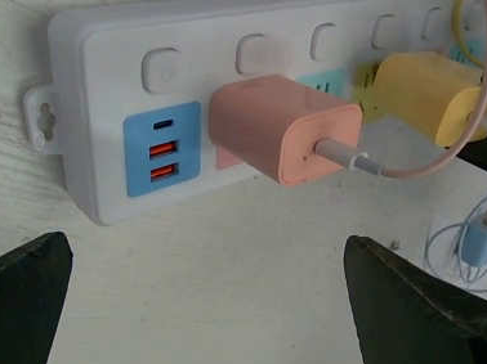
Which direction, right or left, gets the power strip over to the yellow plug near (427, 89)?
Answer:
Right.
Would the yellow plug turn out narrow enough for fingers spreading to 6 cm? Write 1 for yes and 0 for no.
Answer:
1
